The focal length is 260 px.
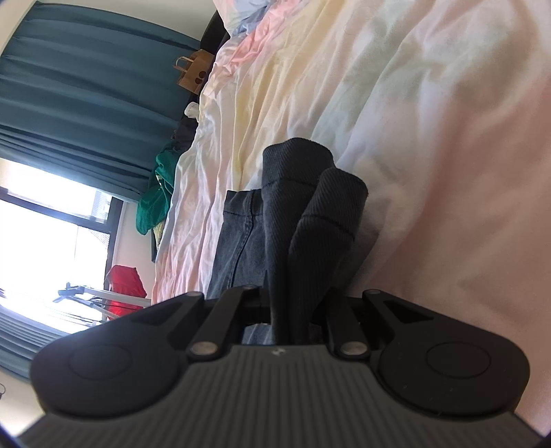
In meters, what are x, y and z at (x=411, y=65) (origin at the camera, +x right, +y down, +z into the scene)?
(0.088, -0.100, 0.136)

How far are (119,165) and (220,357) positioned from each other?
1802 mm

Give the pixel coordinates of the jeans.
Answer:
[303, 221]

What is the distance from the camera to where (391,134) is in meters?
0.142

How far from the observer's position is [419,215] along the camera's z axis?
116mm

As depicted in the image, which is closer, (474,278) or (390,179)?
(474,278)

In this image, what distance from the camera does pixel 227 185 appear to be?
1.312 feet

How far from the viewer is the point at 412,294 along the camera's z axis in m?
0.111

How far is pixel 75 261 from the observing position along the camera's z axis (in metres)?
1.559

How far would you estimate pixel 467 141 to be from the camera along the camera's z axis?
97mm

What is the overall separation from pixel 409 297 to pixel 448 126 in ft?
0.295

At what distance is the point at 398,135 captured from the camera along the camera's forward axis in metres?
0.136

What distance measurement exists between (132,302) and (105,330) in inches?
53.28

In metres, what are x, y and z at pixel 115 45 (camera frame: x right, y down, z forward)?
(-1.224, -1.255, 1.300)

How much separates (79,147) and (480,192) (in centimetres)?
193.2

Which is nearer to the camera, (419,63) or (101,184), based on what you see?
(419,63)

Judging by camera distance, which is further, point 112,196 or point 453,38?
point 112,196

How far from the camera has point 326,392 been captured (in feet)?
0.138
